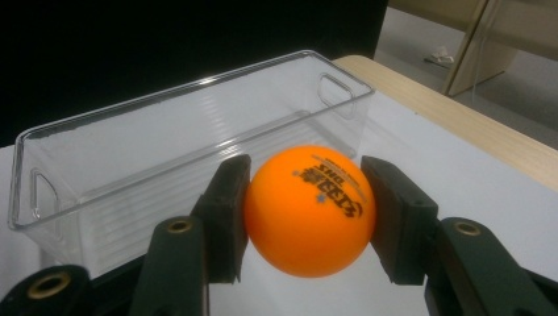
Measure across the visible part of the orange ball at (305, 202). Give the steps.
Physical size ≈ 3.3 cm
Opposite edges: (280, 152), (339, 270)
Apparent size = √((339 - 280)² + (270 - 152)²) = 132 px
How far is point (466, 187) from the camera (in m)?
0.257
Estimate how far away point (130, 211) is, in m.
0.184
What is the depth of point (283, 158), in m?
0.076
